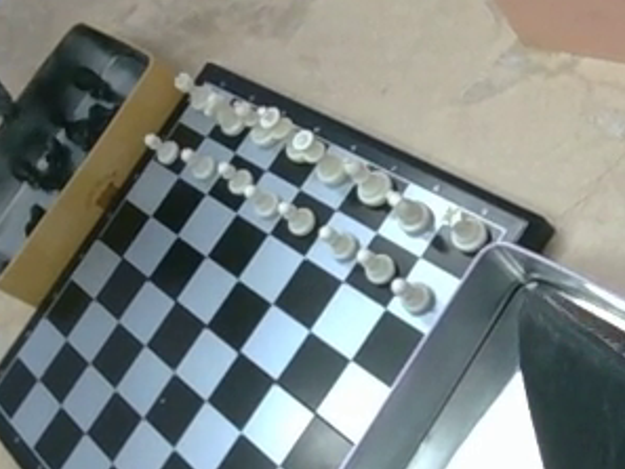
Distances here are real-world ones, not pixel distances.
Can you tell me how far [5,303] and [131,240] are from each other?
13.5 cm

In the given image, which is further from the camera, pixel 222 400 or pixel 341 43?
pixel 341 43

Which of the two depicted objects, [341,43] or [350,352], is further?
[341,43]

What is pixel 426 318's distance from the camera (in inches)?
17.96

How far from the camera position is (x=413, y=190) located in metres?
0.490

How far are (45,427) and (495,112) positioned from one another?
0.329 m

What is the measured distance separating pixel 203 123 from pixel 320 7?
4.37 inches

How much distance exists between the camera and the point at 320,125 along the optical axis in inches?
21.47

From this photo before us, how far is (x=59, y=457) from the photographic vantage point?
1.782ft

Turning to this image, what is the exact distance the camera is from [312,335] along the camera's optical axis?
1.591 ft

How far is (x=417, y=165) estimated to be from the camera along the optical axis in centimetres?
49.7

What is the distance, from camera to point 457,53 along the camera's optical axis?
0.534m

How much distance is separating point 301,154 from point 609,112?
0.556 ft

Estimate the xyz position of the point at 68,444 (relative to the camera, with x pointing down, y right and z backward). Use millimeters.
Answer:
(127, -148, -545)

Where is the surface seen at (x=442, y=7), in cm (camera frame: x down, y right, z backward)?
(-13.7, 7.8, -55.6)

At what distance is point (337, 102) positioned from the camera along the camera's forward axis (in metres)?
0.568

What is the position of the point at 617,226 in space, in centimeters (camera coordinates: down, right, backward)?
(-0.4, 14.3, -44.1)

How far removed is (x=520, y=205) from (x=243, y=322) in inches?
6.43

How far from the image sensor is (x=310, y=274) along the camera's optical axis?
503mm

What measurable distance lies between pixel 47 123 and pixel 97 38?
0.252 ft
